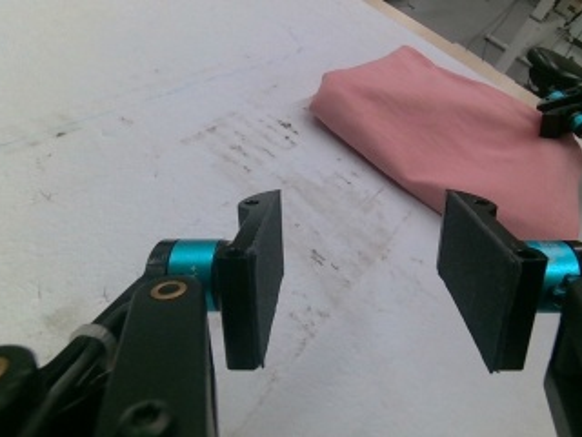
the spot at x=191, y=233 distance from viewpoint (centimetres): 18.4
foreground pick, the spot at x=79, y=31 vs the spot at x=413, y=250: spot at x=413, y=250
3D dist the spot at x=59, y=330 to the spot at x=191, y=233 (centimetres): 6.3
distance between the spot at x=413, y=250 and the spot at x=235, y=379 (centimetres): 12.3
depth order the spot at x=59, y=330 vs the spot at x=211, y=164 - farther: spot at x=211, y=164
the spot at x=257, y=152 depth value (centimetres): 23.7
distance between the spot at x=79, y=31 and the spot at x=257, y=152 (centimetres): 14.5
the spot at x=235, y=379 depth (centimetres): 14.6
